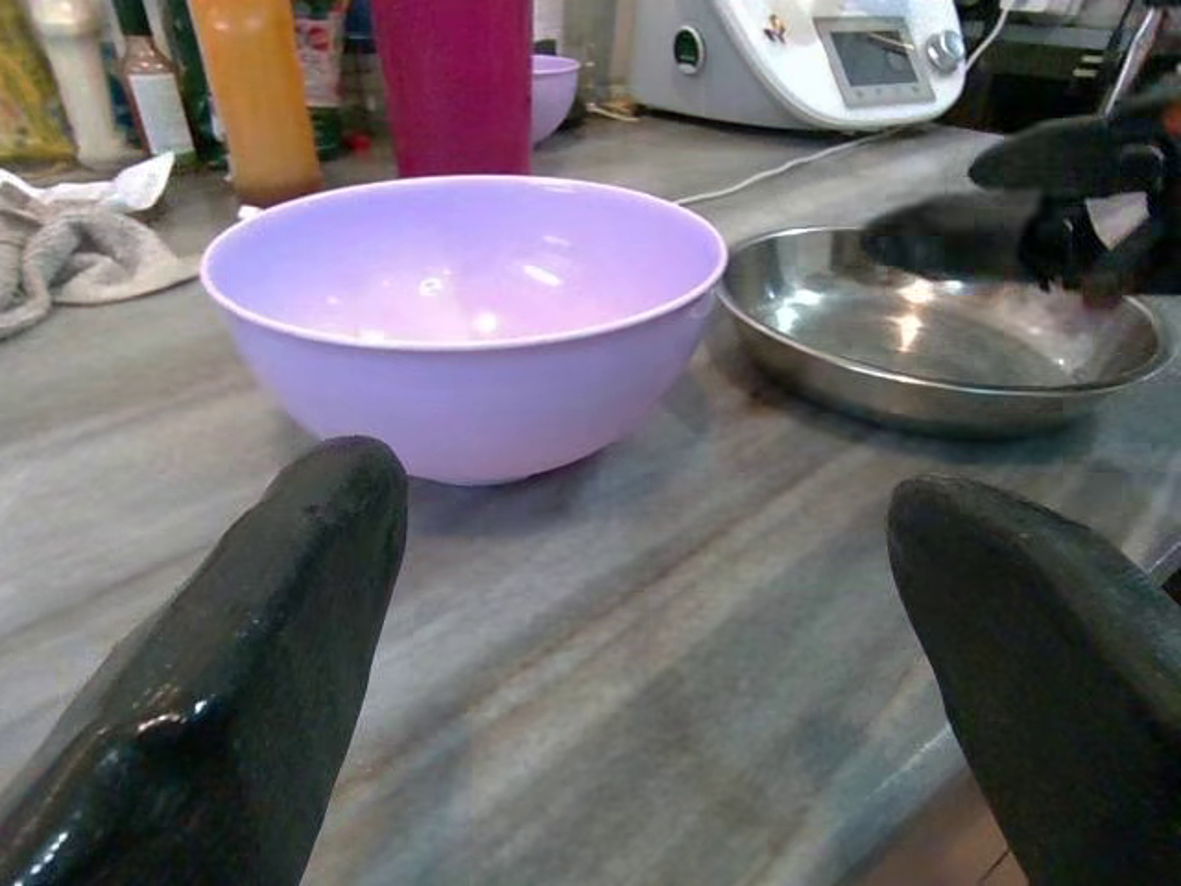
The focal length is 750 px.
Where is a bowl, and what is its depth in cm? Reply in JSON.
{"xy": [489, 323], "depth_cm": 27.4}
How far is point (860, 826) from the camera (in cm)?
13.8
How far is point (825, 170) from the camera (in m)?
0.56
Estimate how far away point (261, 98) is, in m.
0.41
